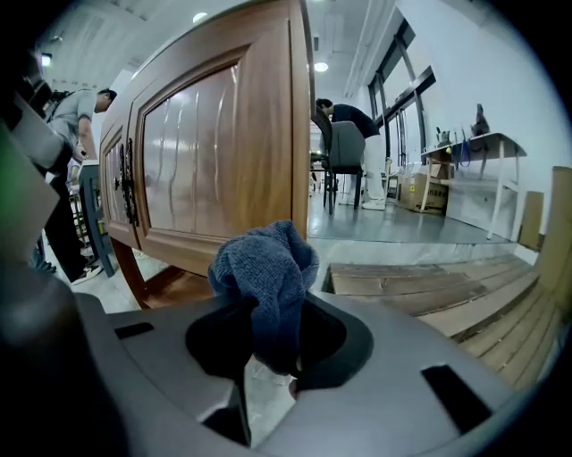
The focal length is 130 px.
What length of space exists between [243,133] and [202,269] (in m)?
0.148

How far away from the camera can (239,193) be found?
107mm

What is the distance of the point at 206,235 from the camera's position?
0.134 meters

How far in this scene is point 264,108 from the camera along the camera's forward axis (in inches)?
3.23

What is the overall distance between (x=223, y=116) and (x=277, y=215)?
10.3 centimetres

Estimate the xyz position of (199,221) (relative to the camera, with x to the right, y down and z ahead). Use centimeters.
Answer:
(-9.1, -0.3, 13.1)

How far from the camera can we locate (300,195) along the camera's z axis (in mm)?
96

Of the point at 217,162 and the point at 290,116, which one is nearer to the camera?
the point at 290,116

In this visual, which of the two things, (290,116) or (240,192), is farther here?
(240,192)

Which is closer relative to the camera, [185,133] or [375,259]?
[185,133]

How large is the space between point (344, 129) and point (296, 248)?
137.6cm

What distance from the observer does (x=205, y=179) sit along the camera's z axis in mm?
116

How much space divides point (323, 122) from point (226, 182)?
2.383 ft

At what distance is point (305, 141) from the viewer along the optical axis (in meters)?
0.085

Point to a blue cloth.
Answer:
(266, 269)

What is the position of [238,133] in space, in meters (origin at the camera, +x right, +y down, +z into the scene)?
(-0.037, -0.073, 0.093)

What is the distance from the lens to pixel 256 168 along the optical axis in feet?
0.318

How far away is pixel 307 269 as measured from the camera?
0.317 ft
